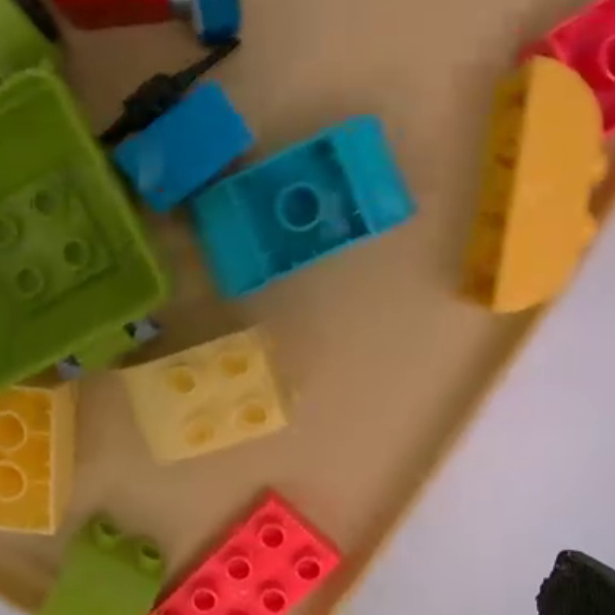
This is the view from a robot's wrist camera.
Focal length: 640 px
Would pulling the rounded yellow block at 548,186 toward the pale yellow studs-up brick at 204,397 mean dragging it to the left in the image?
Yes.
Horizontally in the camera view, the space between the rounded yellow block at 548,186 and the deeper yellow brick at 15,455 lies on which side of the deeper yellow brick at 15,455, left or right?
Right.
If you cropped inward from the left edge of this photo, which would be cut off first, the deeper yellow brick at 15,455 or the pale yellow studs-up brick at 204,397?
The deeper yellow brick.
